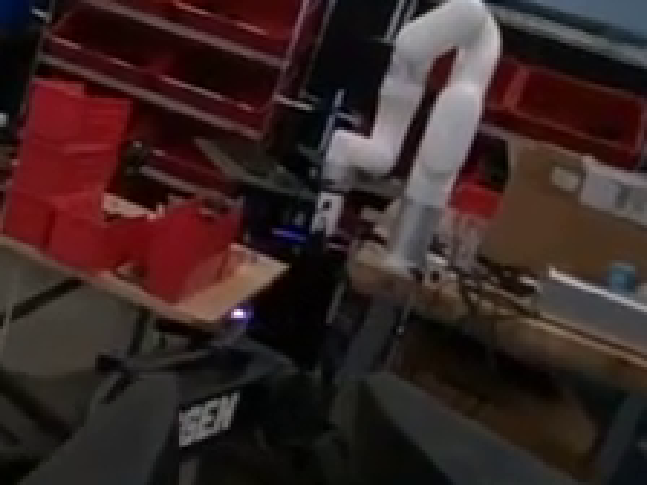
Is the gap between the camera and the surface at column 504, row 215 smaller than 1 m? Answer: no
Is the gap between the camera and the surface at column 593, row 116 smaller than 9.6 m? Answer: yes
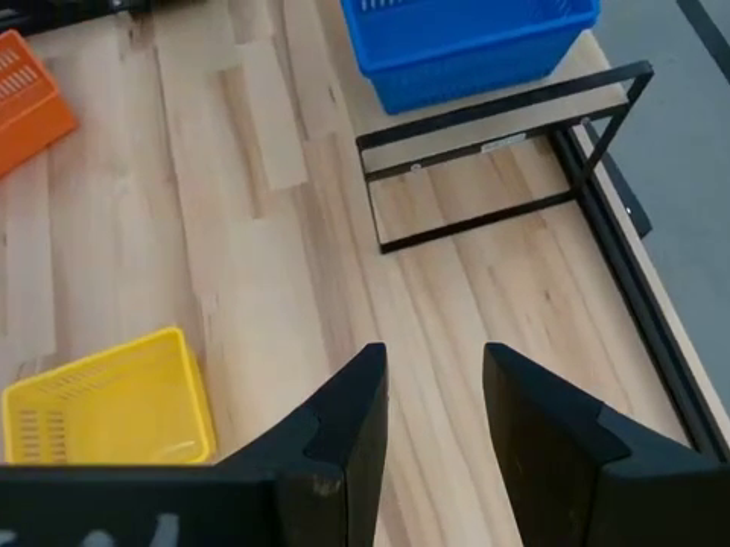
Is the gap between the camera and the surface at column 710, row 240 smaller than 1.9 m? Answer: yes
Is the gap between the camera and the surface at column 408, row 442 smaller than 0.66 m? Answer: yes
